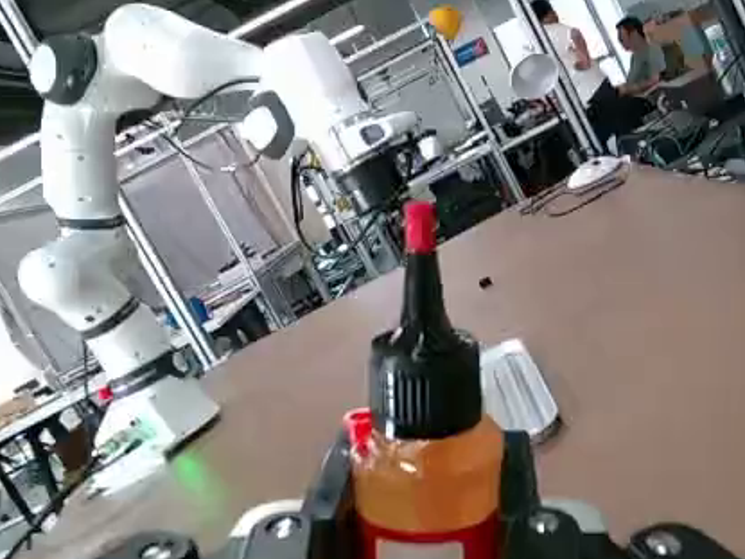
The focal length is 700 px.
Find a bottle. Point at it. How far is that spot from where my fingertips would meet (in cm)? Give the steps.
Where the fingertips would meet: pixel (436, 459), depth ≈ 15.6 cm
Bottle: pixel (426, 444), depth ≈ 12.7 cm
Forward = object depth − fingertip depth = 12.7 − 15.6 = -2.9 cm
Right of the fingertips ≈ 0.0 cm
Down from the fingertips ≈ -1.3 cm
Distance = √(forward² + right² + down²) = √((-2.9)² + 0.0² + (-1.3)²) = 3.2 cm
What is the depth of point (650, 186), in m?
1.321
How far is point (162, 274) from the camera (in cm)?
179.4
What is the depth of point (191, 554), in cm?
11.0
